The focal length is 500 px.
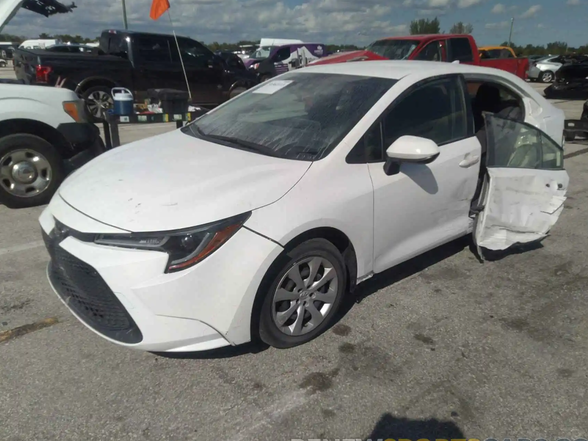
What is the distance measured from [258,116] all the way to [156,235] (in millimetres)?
1624

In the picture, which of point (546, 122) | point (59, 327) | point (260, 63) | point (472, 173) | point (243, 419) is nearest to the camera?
point (243, 419)

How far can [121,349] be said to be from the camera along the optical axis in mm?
3001

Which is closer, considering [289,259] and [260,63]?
[289,259]

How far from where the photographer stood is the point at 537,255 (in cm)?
449

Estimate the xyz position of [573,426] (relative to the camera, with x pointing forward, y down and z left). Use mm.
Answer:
(2436, 1027, -1391)

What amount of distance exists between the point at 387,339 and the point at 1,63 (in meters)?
35.3

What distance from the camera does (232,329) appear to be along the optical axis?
8.58 feet

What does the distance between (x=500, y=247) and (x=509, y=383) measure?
1582mm

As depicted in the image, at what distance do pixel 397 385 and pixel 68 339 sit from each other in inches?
79.4

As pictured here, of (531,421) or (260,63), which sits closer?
(531,421)

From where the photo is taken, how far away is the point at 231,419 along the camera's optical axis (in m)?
2.46

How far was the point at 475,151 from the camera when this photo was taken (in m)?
3.80

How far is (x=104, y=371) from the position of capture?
110 inches

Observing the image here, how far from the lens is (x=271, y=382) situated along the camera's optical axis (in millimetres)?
2730

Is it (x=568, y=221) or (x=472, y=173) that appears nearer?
(x=472, y=173)

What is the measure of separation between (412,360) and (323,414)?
0.73m

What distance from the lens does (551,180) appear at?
4168 mm

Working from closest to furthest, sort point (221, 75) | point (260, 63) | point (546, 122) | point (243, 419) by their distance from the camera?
point (243, 419) < point (546, 122) < point (221, 75) < point (260, 63)

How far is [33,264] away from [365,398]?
3.01 metres

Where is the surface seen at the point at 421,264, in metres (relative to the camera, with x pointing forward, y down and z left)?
(4.27, 0.38, -1.10)

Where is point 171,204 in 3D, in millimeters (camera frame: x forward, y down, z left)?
(2584, -85, 637)

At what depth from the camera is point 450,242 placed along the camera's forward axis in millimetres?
4675
